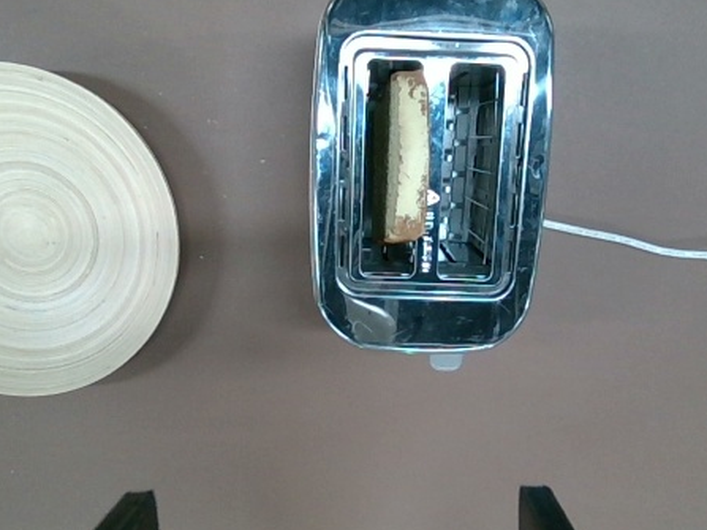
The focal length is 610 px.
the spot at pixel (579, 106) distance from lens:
55.4 cm.
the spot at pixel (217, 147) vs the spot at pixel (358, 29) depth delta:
19.5 cm.
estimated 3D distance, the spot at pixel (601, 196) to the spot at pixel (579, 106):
8.7 cm.
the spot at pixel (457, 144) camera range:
49.6 cm.
